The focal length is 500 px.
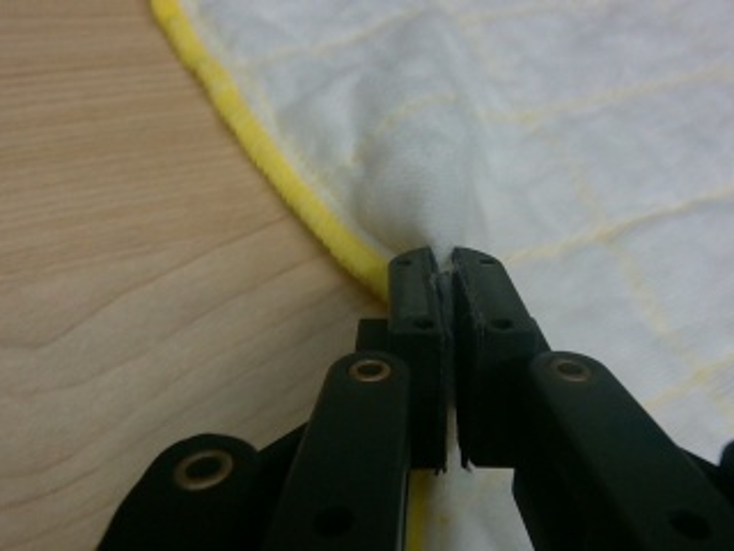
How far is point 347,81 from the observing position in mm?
138

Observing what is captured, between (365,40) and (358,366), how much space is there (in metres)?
0.119

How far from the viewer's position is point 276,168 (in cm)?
12.4

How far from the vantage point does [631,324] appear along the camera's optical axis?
0.126 metres

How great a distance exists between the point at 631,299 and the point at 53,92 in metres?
0.165

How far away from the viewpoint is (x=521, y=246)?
0.437 ft

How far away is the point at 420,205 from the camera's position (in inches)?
4.18

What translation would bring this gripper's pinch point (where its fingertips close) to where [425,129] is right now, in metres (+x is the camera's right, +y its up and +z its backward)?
(-0.002, 0.043, -0.009)

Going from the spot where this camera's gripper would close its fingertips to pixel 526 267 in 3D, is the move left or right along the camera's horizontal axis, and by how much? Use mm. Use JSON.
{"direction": "right", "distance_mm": 26}

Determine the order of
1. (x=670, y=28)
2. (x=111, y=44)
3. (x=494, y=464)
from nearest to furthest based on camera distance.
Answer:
(x=494, y=464), (x=111, y=44), (x=670, y=28)

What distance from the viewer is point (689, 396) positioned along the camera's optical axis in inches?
4.64

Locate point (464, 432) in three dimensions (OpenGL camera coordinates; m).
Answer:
(0.016, -0.026, -0.082)

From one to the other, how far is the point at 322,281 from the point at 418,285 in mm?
37

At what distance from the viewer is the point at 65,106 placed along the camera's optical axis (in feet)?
0.445

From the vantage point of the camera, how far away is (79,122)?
0.134 metres

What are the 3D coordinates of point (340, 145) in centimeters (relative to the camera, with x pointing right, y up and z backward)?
(-0.6, 3.2, -12.3)

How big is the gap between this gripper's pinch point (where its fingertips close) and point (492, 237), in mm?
28

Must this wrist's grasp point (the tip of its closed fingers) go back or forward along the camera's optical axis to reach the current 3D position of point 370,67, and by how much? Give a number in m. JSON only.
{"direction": "forward", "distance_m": 0.030}

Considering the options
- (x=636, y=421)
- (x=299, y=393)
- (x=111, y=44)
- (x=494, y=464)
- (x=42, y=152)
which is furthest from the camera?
(x=111, y=44)

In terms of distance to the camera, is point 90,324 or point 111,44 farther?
point 111,44

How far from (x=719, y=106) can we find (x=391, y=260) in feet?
0.519

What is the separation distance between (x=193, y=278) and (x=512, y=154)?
9.7cm

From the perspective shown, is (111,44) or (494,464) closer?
(494,464)

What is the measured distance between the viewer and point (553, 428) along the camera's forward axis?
61mm

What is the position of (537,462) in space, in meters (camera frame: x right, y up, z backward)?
(0.024, -0.026, -0.068)

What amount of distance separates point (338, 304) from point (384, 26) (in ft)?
0.325

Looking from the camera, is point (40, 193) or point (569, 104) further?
point (569, 104)
